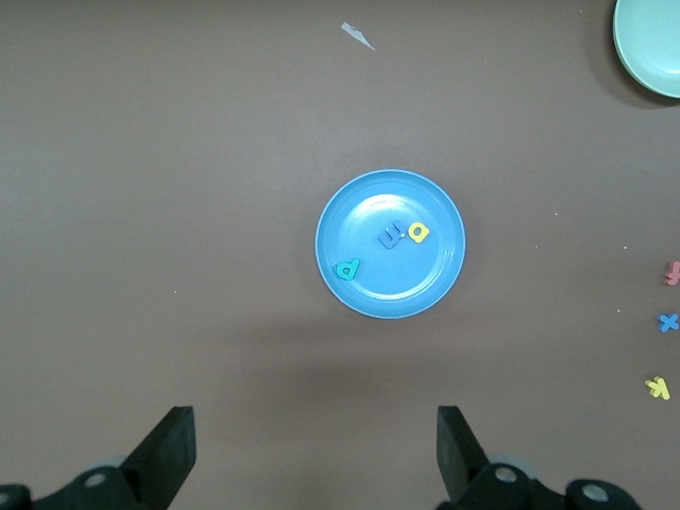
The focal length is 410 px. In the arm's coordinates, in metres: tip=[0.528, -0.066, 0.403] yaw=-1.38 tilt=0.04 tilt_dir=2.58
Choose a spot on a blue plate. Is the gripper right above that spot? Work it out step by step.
Blue plate: at (393, 288)
Where the gripper would land: (344, 270)
Error right in the image ≈ 0.066 m
Error up in the image ≈ -0.025 m
Image right, in the arm's axes = (cos(yaw), sin(yaw)) = (cos(-1.38), sin(-1.38)) = (0.190, -0.982)
Image up, in the arm's axes = (-sin(yaw), cos(yaw)) = (0.982, 0.190)
Move = error right · image right + error up · image up = 0.066 · (0.190, -0.982) + (-0.025) · (0.982, 0.190) = (-0.012, -0.070) m
New position = tip + move = (0.528, -0.066) + (-0.012, -0.070) = (0.516, -0.136) m
Distance to move = √((-0.012)² + (-0.070)²) = 0.071 m
Lined up (within 0.02 m)? 0.071 ≥ 0.02, so no
